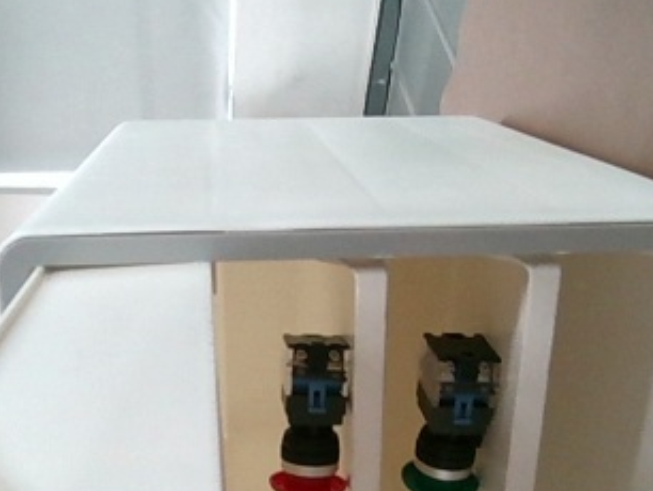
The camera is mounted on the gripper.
The additional distance from the camera to the red-capped located at (308, 425), beyond the point at (528, 295), is 7.0 centimeters.
Measured from the camera, the farther of the point at (316, 167) and the point at (566, 60) is the point at (566, 60).
The depth of the point at (513, 242) is 30.9 centimeters.
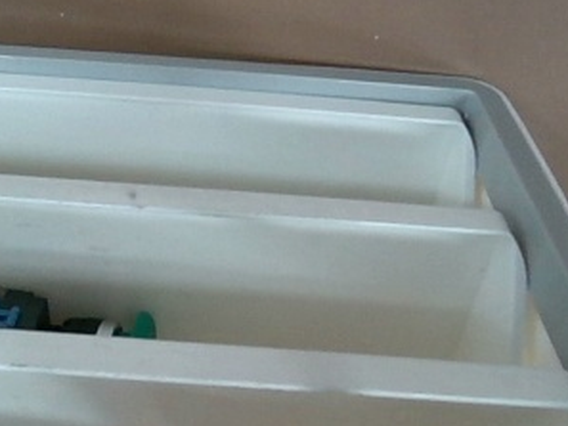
The additional distance from the camera to the point at (224, 81), beyond the point at (85, 247), is 4.8 centimeters.
The depth of the drawer located at (188, 298) is 25.7 centimeters.
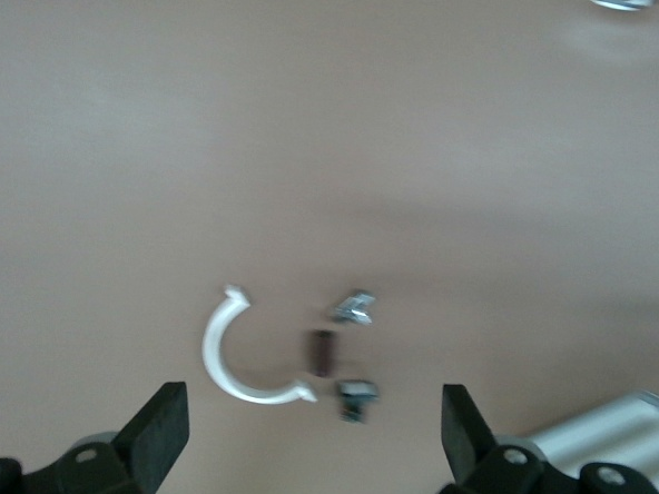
The depth of the point at (384, 136) is 58.3 centimeters.
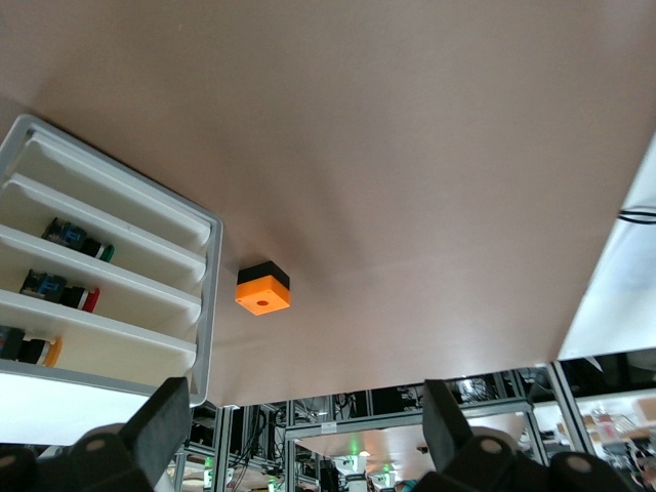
The depth of the point at (170, 432) is 13.4 centimeters.
